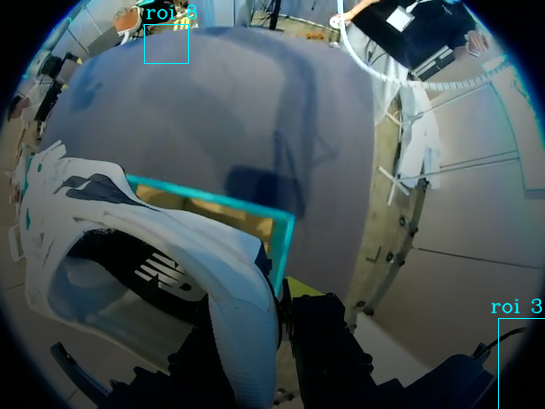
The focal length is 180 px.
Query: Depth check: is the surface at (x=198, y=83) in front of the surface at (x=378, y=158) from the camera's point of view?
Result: yes
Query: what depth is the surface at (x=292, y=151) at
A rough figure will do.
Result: about 41 centimetres
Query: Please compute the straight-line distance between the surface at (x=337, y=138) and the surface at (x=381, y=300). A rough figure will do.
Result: about 142 centimetres
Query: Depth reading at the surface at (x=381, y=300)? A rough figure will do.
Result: about 116 centimetres
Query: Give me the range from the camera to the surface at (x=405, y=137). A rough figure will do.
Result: about 123 centimetres
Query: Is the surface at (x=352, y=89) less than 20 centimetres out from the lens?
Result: no
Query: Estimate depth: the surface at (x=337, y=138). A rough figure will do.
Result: about 43 centimetres
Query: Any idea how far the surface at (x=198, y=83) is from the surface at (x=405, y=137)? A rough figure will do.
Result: about 170 centimetres
